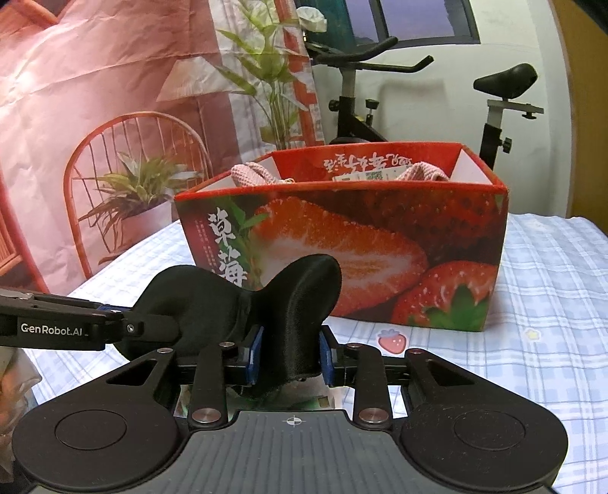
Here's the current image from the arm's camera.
In this picture, how far from the camera is point x=447, y=281 (centimetres)? -> 19.9
Looking at this photo, would you say point x=444, y=115 is nearer to the camera than point x=163, y=369? Yes or no? -> no
Along the viewing direction, how far away is point x=162, y=378 (centimetres)? -> 7.1
Of point x=417, y=246 and point x=308, y=107, which is a longer way from the camera? -> point x=308, y=107
Could you estimate how far point x=513, y=138 is from the camera (centimetres)? -> 80.3
